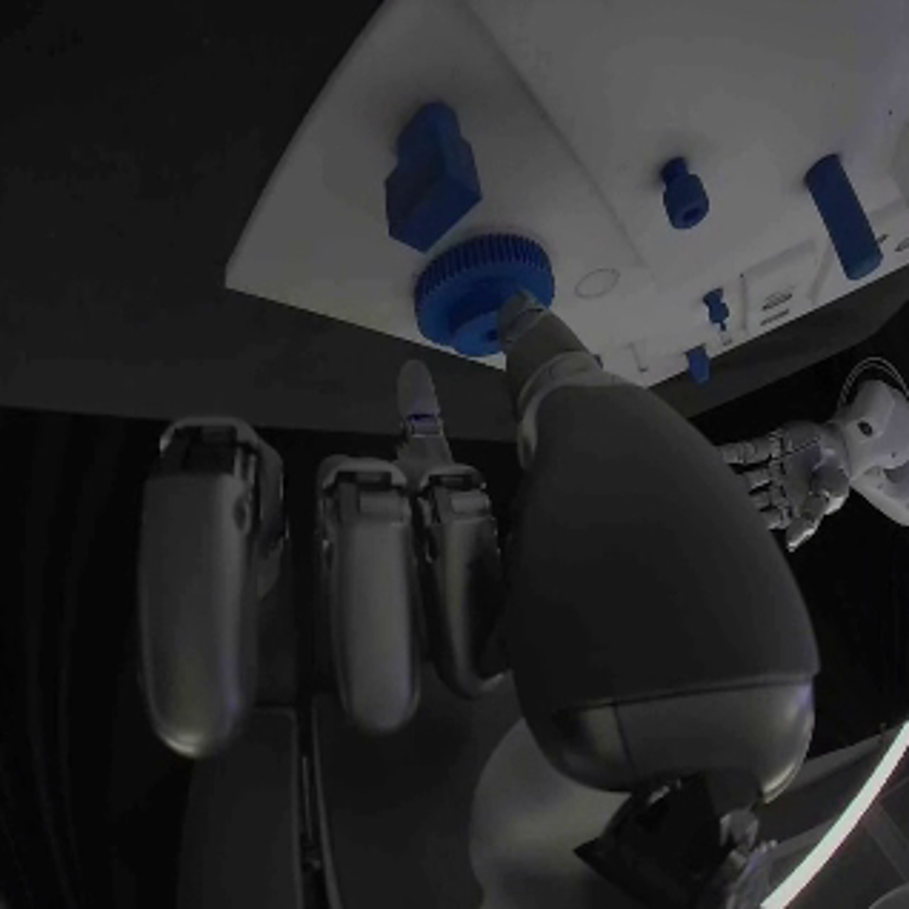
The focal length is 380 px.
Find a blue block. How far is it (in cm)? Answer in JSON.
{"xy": [433, 181], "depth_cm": 8.1}
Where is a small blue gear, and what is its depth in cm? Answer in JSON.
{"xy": [458, 301], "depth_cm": 14.8}
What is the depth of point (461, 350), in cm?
16.6
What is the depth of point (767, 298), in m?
0.236
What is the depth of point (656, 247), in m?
0.147
